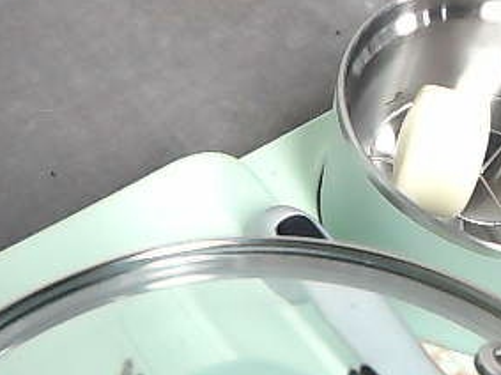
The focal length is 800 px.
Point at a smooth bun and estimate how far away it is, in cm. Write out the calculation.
Location: (445, 149)
Endpoints: (395, 144), (484, 159)
Size in the image = sqrt((484 - 395)**2 + (159 - 144)**2) = 90 px
Actual size ~ 4.0 cm
Distance from the camera = focal length * actual size / size in the image = 800 * 4.0 / 90 = 35.6 cm
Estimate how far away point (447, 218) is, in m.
0.360
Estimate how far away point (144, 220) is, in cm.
37.3
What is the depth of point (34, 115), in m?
0.516
